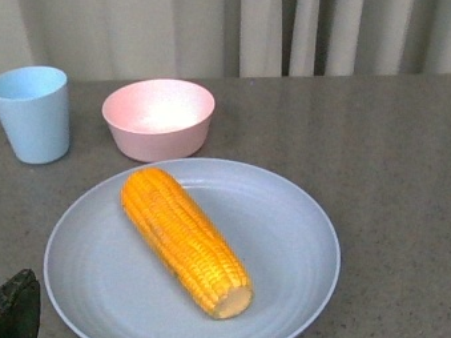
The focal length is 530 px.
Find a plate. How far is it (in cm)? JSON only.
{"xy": [113, 293], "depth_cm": 39.6}
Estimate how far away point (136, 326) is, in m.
0.372
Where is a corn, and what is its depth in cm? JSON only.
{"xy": [161, 209], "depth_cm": 41.1}
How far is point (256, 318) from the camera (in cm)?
37.5
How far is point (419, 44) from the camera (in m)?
0.746
